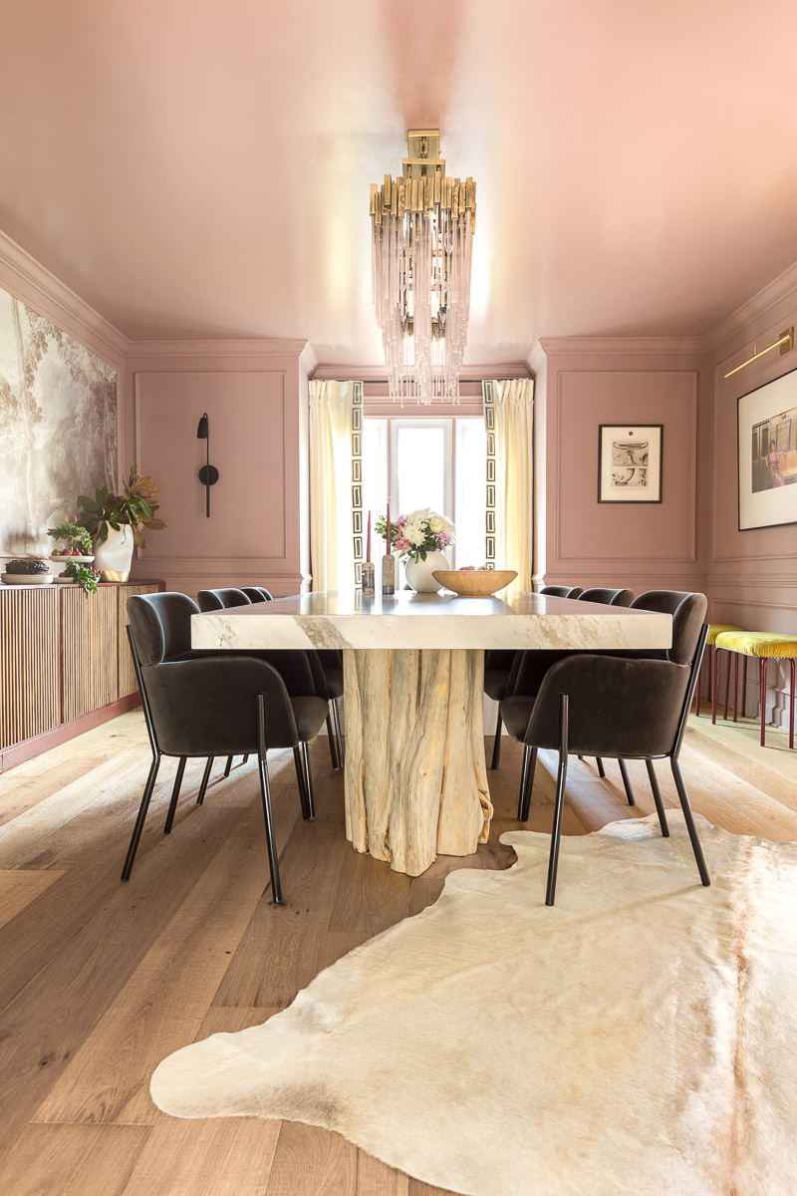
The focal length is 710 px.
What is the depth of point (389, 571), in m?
3.275
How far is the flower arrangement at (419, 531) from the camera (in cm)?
310.7
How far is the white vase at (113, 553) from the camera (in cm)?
452.7
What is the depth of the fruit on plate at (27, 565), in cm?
356.8
